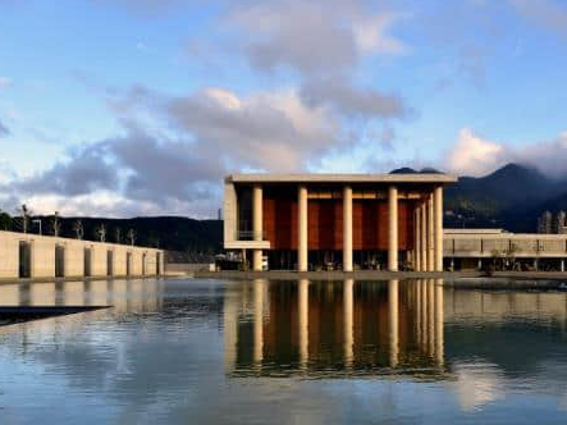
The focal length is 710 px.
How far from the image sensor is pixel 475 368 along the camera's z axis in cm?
1521

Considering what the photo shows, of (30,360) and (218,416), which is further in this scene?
(30,360)

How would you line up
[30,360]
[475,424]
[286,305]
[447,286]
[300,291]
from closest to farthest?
[475,424], [30,360], [286,305], [300,291], [447,286]

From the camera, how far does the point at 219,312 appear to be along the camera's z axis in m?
31.9

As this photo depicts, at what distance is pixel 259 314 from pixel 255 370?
15754mm

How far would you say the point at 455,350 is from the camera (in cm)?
1831

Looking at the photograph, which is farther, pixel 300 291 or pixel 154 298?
pixel 300 291

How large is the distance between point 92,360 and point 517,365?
31.8 ft

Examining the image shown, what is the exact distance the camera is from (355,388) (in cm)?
1301

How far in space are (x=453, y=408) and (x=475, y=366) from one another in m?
4.48

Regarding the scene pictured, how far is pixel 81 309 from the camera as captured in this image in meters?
32.4

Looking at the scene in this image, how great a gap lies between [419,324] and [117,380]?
14123 millimetres

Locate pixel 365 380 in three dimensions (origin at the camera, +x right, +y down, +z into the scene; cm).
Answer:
(160, 329, 1378)

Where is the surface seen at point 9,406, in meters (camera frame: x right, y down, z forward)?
(-4.42, 3.14, 11.60)

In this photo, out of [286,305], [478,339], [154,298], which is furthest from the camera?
[154,298]

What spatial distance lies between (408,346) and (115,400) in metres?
9.35

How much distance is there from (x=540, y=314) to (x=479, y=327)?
24.1 ft

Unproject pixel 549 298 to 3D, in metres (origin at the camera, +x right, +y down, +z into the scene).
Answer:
(16.05, 5.21, 42.33)

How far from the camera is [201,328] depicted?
24.4 m

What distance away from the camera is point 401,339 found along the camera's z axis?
20.6 metres

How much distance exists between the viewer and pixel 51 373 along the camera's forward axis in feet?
48.5

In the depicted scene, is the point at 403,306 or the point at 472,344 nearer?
the point at 472,344

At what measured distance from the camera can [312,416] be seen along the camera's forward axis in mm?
10749
